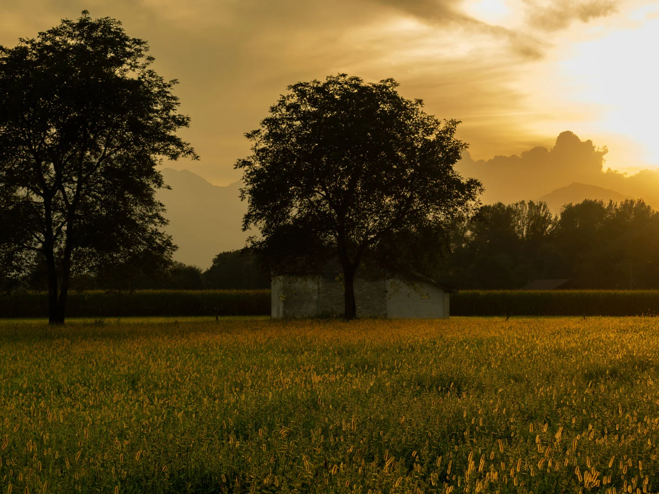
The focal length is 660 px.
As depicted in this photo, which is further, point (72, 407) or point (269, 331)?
point (269, 331)

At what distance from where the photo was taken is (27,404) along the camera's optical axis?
9.28 metres

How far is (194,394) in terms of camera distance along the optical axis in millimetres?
9718

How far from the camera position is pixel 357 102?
38.1 m

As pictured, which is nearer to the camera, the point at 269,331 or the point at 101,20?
the point at 269,331

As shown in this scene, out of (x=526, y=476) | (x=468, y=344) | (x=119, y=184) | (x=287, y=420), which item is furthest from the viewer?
(x=119, y=184)

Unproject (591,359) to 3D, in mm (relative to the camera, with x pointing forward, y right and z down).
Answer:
(13433, 5267, 2265)

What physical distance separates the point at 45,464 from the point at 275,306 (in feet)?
169

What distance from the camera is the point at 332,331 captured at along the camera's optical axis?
24.0m

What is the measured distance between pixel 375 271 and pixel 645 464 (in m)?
39.0

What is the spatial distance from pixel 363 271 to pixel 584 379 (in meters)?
33.8

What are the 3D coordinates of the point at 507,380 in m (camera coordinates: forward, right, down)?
(10.55, 2.81, 2.11)

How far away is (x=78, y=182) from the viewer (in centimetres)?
3550

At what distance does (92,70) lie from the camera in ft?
109

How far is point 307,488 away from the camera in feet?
16.9

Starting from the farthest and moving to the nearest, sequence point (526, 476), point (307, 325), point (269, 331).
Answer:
point (307, 325)
point (269, 331)
point (526, 476)

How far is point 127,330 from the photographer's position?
28.9 m

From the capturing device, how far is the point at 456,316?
6170 cm

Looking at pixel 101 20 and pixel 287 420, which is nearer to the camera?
pixel 287 420

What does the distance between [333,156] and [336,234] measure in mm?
5709

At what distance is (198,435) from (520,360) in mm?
8594

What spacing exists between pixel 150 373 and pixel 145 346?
6.70m

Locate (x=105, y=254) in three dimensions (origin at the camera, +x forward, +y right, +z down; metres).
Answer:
(35.59, -12.06, 0.38)
